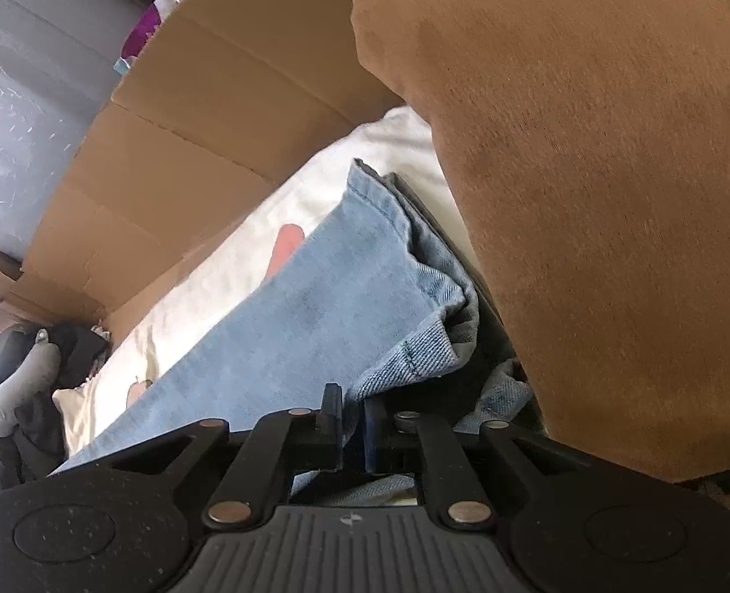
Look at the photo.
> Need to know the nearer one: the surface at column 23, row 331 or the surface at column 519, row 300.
Pretty sure it's the surface at column 519, row 300.
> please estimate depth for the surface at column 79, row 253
About 51.2 cm from the camera.
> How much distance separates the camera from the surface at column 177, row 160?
Close to 38.2 cm.
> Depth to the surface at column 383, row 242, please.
It's about 25.0 cm away.
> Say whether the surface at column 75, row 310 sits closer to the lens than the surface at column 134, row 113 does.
No.
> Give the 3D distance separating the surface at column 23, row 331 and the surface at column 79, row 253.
That's roughly 23.7 cm.
